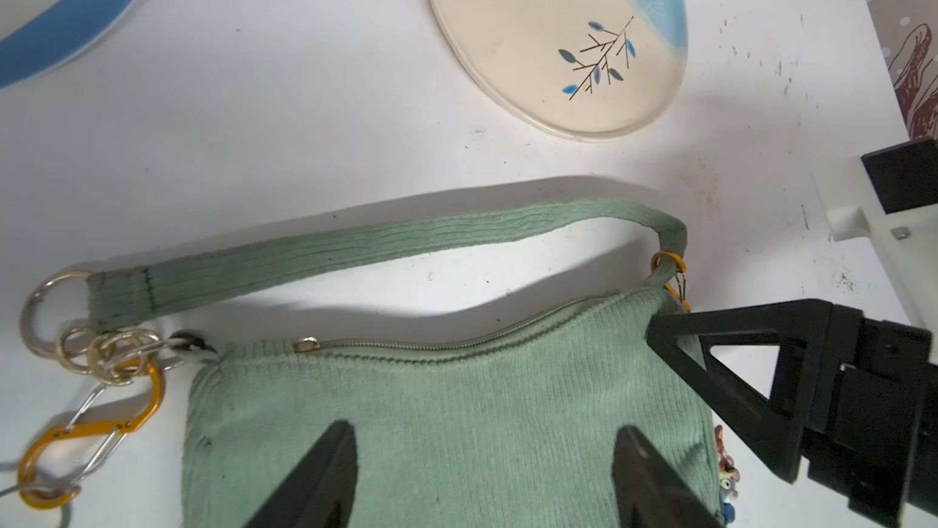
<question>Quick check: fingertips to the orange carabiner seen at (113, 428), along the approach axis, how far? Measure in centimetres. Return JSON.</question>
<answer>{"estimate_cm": 4.4}</answer>
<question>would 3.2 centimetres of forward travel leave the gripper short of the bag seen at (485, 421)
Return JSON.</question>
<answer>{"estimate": true}</answer>
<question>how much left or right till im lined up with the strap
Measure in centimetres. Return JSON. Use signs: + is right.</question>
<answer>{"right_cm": -14.3}</answer>
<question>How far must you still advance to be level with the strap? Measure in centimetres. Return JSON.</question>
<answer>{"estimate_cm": 7.2}</answer>
